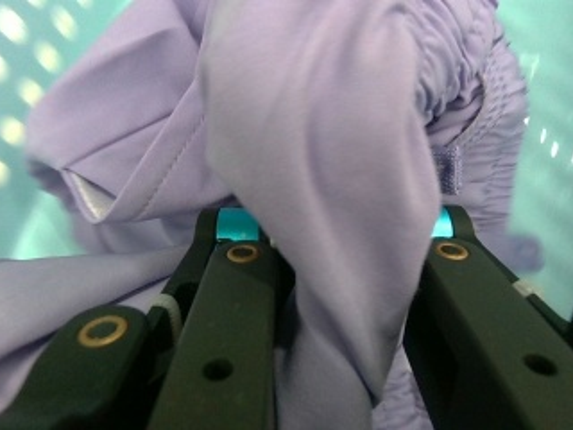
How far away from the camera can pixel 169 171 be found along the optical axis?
0.339ft

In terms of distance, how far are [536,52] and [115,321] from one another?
17.1 centimetres

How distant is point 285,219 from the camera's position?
0.070m

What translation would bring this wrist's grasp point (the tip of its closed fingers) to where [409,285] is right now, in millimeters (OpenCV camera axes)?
(11, 6, -42)

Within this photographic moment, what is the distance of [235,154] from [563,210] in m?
0.134

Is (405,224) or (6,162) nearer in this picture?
(405,224)

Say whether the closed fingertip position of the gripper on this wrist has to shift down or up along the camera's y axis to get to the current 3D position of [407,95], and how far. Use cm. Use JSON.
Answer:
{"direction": "up", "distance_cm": 2.7}

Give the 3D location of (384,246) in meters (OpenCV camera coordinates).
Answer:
(0.017, 0.006, 0.069)

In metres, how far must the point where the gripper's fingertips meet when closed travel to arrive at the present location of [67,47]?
0.159

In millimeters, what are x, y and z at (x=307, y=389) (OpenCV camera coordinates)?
(4, 32, 70)

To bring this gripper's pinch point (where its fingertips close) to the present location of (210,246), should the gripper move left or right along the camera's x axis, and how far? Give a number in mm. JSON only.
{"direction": "left", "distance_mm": 28}

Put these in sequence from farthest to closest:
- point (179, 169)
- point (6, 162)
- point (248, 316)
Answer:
point (6, 162) > point (179, 169) > point (248, 316)

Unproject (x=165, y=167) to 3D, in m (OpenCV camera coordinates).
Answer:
(-0.032, -0.013, 0.103)

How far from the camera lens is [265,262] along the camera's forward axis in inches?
2.99

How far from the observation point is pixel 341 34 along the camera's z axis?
70 mm

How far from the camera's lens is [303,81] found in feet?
0.222

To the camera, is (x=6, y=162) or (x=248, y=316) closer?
(x=248, y=316)

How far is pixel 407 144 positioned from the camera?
6.7cm

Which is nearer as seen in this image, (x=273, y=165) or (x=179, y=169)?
(x=273, y=165)

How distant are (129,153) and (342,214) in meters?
0.083

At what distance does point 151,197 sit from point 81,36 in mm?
127

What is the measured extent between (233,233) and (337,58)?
4.4 centimetres

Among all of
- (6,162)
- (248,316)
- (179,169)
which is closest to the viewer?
(248,316)

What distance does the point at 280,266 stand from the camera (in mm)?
78

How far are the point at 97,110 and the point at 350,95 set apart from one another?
90mm

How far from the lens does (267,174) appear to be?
2.73 inches

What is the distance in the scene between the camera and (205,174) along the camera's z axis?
104 millimetres
